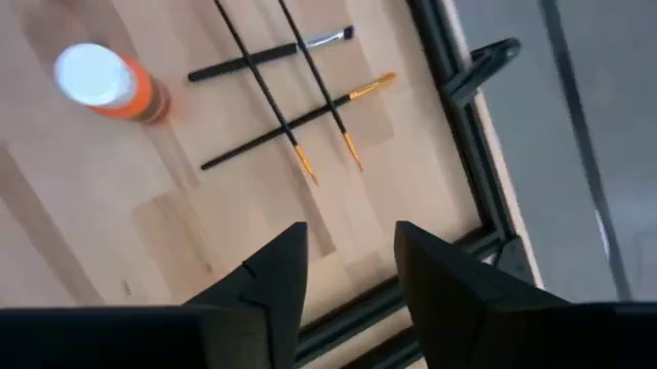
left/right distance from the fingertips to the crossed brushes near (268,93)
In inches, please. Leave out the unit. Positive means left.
+2.2

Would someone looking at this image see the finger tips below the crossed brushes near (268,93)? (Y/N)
Y

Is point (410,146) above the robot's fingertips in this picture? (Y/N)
Y

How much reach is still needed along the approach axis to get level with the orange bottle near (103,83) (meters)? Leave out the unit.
0.058

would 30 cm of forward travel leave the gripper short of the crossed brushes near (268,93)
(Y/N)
N

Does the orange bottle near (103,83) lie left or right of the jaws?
left

